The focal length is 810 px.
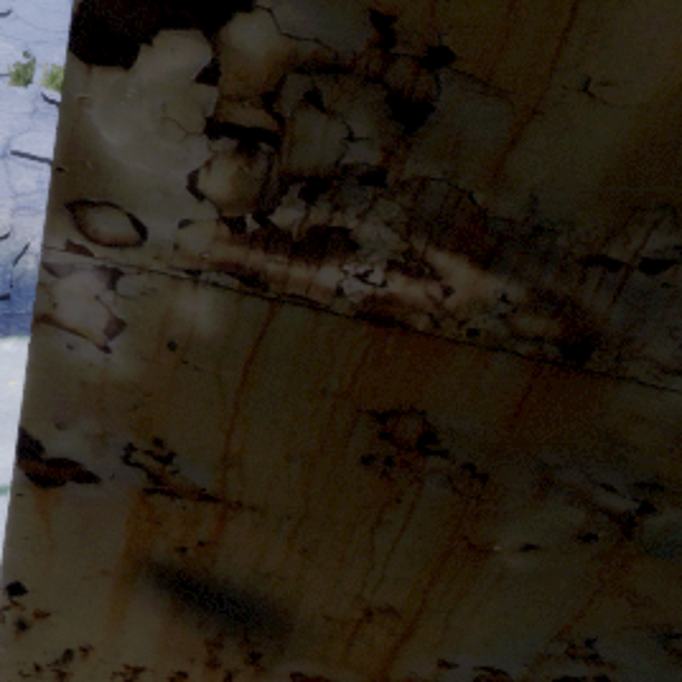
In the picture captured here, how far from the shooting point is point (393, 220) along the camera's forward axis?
1474 mm

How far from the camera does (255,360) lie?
1.65 meters

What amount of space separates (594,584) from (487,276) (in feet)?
2.96

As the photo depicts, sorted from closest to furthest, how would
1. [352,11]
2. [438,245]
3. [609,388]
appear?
1. [352,11]
2. [438,245]
3. [609,388]

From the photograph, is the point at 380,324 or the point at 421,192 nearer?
the point at 421,192

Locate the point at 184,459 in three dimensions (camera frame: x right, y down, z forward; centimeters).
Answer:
(-35, 25, 180)

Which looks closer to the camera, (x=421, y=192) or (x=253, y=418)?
(x=421, y=192)

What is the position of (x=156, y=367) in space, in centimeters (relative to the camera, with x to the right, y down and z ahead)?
(-38, 5, 166)

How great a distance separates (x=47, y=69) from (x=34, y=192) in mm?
2401

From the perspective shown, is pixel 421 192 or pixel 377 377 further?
pixel 377 377

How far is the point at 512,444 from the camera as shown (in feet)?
5.90

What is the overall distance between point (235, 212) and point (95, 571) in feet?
3.41

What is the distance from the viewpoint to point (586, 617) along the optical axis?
6.99 feet

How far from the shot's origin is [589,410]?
5.74ft

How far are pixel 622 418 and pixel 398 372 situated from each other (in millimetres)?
474

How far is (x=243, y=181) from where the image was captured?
4.65 ft

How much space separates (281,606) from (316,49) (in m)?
1.38

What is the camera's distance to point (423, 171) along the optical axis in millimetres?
1420

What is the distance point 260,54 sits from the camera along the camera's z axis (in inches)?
50.5

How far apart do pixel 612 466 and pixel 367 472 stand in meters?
0.52

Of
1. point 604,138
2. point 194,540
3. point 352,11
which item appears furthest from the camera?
point 194,540

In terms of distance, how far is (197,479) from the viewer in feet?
6.04

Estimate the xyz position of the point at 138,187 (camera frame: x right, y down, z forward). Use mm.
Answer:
(-367, -281, 1415)
